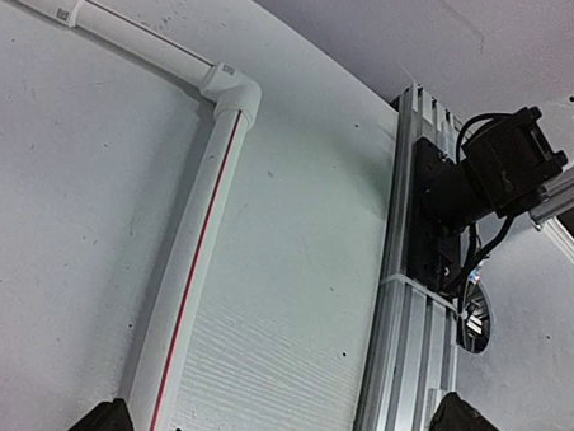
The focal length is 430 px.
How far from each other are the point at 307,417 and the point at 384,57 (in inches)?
17.27

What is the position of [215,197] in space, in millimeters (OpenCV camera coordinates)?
(-50, -12, 296)

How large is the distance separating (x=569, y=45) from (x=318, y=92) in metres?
0.340

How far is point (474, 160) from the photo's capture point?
37.7cm

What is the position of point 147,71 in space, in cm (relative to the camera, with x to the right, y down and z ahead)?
(-11.7, -12.0, 33.6)

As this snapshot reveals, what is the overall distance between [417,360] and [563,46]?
1.409ft

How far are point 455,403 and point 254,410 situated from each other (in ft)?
0.658

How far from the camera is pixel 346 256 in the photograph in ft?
1.215

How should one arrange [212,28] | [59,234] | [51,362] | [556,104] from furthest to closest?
1. [212,28]
2. [556,104]
3. [59,234]
4. [51,362]

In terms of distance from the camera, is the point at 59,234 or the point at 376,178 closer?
the point at 59,234

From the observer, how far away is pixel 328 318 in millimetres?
329

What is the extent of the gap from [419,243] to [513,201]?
0.099 metres

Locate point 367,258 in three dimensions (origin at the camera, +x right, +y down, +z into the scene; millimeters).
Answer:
(73, 39, 384)

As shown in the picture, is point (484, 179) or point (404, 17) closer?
point (484, 179)

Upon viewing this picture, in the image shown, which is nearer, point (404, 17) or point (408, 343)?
point (408, 343)

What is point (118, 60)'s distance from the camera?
325mm

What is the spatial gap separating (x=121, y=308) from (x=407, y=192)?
0.308 metres

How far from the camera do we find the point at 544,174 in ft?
1.075

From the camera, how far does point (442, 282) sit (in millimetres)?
396

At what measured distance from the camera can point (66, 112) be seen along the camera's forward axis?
27.7 cm

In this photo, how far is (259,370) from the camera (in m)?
0.277

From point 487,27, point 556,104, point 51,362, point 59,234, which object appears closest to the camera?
point 51,362

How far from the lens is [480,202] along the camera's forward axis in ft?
1.287
